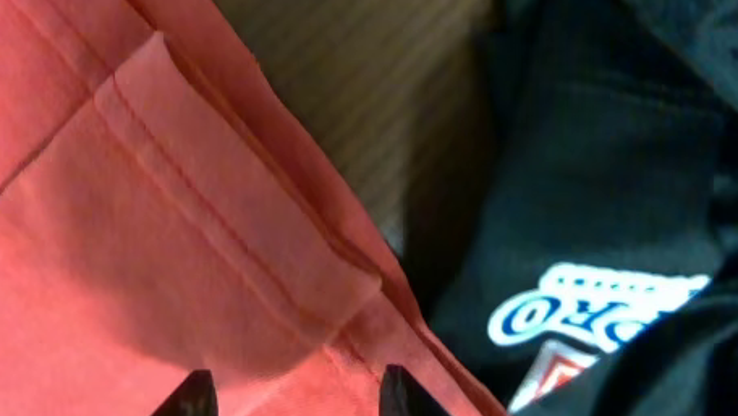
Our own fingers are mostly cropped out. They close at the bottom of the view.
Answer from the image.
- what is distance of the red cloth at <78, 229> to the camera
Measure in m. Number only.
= 0.116
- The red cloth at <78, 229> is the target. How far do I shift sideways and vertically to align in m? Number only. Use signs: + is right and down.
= (-0.048, -0.021)
